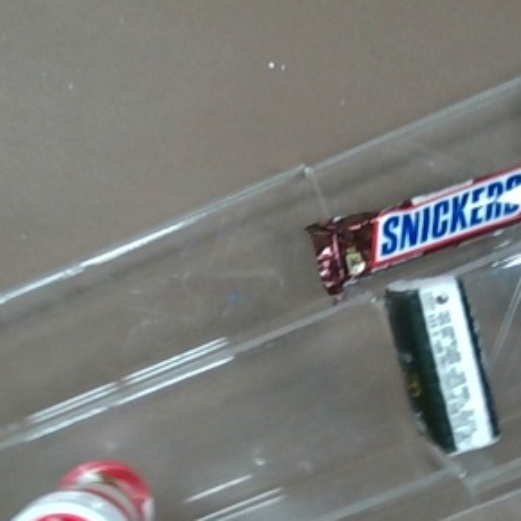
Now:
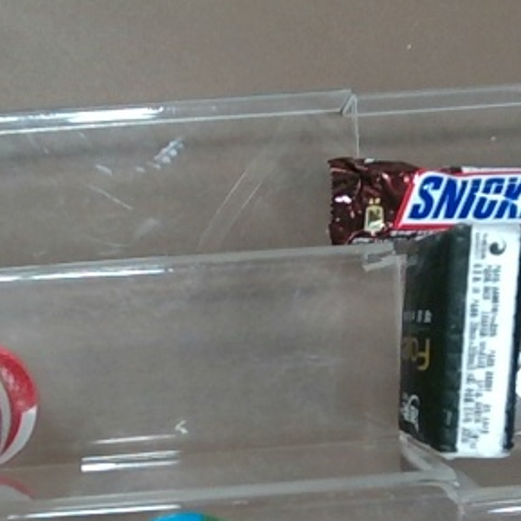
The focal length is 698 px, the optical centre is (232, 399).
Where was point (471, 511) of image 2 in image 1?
[479, 492]
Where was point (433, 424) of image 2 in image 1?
[436, 433]
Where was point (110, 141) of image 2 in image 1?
[133, 262]
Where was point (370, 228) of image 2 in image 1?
[354, 271]
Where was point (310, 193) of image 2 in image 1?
[300, 249]
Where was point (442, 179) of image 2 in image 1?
[398, 217]
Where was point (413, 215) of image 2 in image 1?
[384, 252]
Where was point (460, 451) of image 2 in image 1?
[460, 449]
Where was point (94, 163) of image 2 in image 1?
[127, 289]
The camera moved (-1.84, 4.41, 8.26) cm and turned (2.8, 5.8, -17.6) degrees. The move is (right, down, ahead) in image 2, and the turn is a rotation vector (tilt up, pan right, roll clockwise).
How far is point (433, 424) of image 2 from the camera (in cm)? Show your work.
Match in image 1: (436, 433)
Lens distortion: small
Corrected for the turn = (436, 433) rotated by (-2.8, -5.8, 17.6) degrees = (339, 514)
Parallax in x = 339 - 433 = -94 px
Pixels from centre = 339 - 232 = 107 px
Depth = (focal length * move right - pixels from centre * move ahead) / parallax = (698 * (-1.84) - 107 * 8.26) / (-94) = (-1284.32 - 883.82) / (-94) = -2168.14 / (-94) = 23.1 cm
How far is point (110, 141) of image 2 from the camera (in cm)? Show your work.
Match in image 1: (133, 262)
Lens distortion: small
Corrected for the turn = (133, 262) rotated by (-2.8, -5.8, 17.6) degrees = (104, 260)
Parallax in y = 260 - 141 = 119 px
Pixels from centre = 260 - 399 = -139 px
Depth = (focal length * move down - pixels from centre * move ahead) / parallax = (698 * 4.41 - (-139) * 8.26) / 119 = (3078.18 - (-1148.14)) / 119 = 4226.32 / 119 = 35.5 cm
